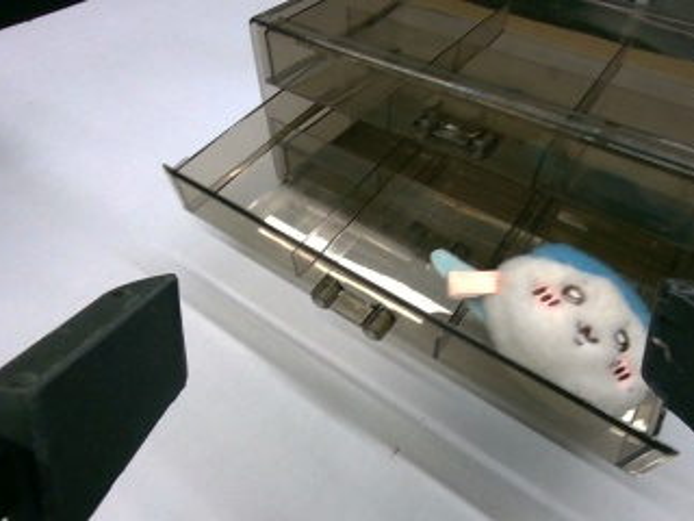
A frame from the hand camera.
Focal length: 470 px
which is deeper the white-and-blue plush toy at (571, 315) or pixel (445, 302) pixel (445, 302)
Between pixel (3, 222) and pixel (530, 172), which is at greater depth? pixel (3, 222)
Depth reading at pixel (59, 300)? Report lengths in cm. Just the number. 25.3
